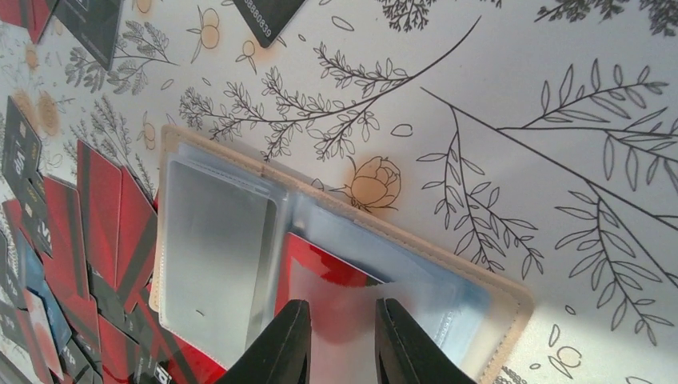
does point <73, 182> sit further than 10 cm away from the lens
Yes or no?
Answer: yes
What's the depth to point <261, 38>?
Answer: 12.5 cm
How much farther into the scene does point <82, 273> lie than point <224, 70>?
Answer: 11.1 cm
From this vantage point, how far off is point <346, 79>?
Answer: 11.1 cm
Is point <551, 159> out past 20 cm from the camera? Yes or no?
Answer: no
I'd like the distance from the camera to point <537, 96>.
Answer: 8.5 cm
